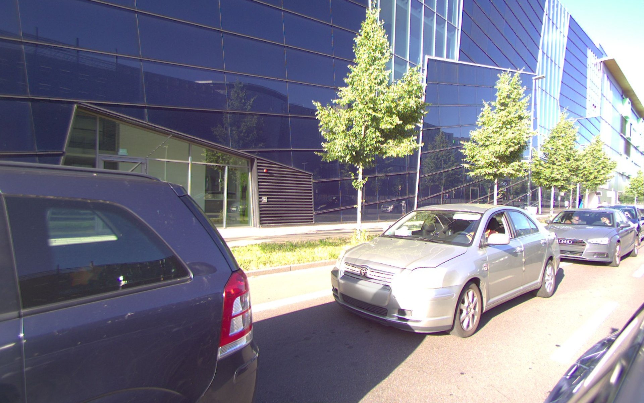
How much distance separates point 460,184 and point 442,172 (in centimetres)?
250

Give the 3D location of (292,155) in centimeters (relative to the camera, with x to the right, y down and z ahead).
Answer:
(-103, -171, 1391)

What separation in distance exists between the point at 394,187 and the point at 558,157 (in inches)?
539

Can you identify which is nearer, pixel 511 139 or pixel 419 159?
pixel 511 139

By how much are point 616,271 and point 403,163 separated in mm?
12032

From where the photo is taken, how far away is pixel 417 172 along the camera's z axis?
19.6 m

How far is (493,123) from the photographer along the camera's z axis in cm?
1672

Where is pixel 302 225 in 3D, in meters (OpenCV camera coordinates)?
(-0.65, 1.14, 14.04)

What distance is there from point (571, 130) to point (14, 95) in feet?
93.2

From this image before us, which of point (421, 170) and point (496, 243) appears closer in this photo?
point (496, 243)

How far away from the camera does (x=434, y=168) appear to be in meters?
20.8

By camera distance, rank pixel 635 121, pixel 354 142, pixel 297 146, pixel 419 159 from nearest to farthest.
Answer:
pixel 354 142 < pixel 297 146 < pixel 419 159 < pixel 635 121

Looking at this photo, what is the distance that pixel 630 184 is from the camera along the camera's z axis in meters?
51.9

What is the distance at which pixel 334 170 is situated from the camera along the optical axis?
1541 centimetres

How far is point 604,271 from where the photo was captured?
7328mm

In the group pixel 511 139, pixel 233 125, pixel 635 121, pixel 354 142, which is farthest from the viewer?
pixel 635 121

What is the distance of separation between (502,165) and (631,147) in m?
77.3

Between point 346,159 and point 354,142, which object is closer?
point 354,142

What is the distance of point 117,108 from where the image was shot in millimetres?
9750

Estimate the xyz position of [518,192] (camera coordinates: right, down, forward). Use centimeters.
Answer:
(1808, -47, 2997)

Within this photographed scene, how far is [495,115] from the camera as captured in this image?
16.3 meters

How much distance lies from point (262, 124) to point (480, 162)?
10.1 meters

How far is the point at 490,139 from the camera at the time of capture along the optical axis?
54.4 ft
